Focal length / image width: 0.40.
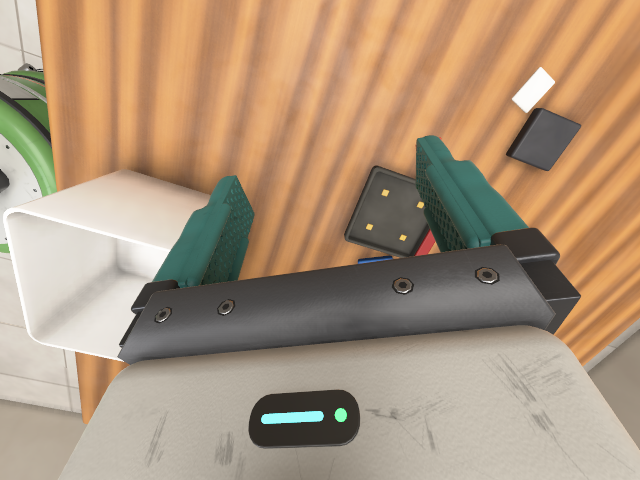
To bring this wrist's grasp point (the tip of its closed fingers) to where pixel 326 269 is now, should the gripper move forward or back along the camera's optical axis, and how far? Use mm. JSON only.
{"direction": "back", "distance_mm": 80}

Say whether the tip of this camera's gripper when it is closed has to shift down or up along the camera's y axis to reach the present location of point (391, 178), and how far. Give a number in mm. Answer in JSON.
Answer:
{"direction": "up", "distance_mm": 44}

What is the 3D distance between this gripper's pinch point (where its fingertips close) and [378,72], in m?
0.209

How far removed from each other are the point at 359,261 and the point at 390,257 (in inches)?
1.74

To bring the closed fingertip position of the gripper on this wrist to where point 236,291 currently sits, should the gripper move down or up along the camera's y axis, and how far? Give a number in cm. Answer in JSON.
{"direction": "down", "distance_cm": 4.7}

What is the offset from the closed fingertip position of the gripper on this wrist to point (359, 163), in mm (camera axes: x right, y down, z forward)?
(45, -61, 183)

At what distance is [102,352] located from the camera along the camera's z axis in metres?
0.291

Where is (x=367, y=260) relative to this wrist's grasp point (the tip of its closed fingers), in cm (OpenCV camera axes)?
(6.4, 6.2, 23.7)

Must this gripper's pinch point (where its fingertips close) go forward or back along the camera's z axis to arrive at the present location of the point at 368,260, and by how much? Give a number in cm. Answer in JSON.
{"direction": "forward", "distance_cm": 23.7}

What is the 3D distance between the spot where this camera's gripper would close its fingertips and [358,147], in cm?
19.5

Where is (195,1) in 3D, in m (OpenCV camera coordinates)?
(-0.121, -0.231, 0.262)

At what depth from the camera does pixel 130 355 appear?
64 mm

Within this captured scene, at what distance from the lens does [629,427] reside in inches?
53.42

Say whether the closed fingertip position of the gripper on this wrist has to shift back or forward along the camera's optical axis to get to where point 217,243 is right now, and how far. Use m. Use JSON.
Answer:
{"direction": "back", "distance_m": 0.033}

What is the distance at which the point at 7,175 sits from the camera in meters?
0.561

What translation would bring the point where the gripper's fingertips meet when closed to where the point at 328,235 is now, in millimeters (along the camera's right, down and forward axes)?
(8, 27, 228)

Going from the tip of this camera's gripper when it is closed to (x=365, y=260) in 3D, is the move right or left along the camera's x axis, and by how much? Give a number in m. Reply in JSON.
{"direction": "right", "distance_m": 0.061}

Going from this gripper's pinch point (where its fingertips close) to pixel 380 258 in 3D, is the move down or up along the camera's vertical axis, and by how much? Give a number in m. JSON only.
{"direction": "down", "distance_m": 0.060}
